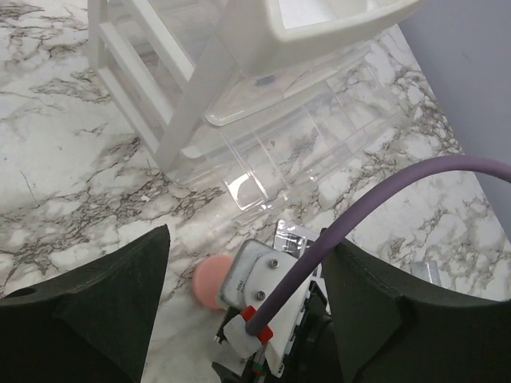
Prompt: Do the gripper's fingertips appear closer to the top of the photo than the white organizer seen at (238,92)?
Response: no

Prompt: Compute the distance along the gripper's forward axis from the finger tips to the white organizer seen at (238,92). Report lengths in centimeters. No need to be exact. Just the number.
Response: 11

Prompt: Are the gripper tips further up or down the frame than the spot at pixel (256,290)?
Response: up

